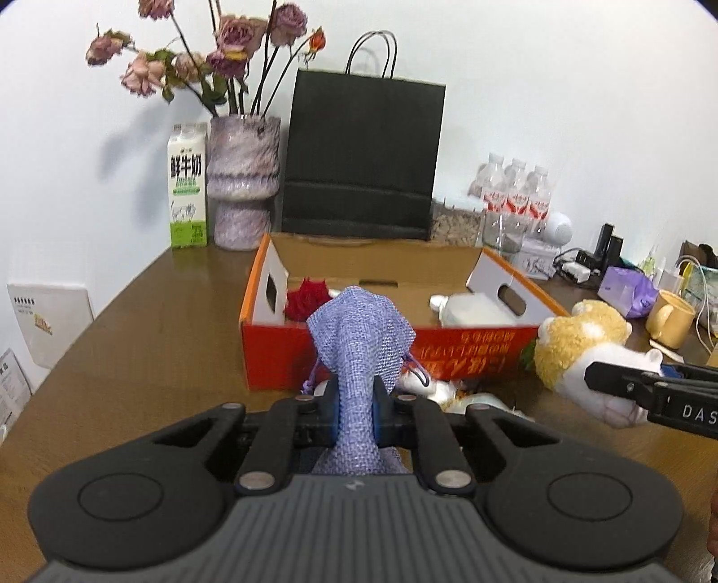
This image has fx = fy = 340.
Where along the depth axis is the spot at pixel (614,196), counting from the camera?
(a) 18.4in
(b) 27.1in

b

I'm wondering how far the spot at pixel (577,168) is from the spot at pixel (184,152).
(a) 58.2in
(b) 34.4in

b

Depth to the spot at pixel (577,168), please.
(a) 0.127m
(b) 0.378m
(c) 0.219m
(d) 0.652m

d

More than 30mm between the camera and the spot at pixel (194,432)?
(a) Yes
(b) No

a

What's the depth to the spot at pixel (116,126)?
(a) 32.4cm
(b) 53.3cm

b

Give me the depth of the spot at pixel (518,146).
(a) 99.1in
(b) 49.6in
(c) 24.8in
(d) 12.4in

c

